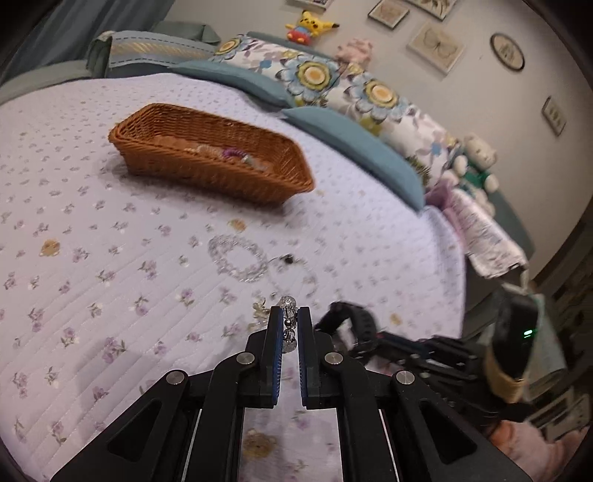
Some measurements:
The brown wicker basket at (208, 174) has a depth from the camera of 10.1 inches.
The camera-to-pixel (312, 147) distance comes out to 26.6 inches.
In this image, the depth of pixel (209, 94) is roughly 24.5 inches.
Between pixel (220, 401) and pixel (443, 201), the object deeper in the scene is pixel (443, 201).
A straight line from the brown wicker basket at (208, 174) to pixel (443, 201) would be 36.3 inches long.
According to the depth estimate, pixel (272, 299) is 8.6 inches from the camera.
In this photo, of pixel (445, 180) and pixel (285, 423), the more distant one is pixel (445, 180).
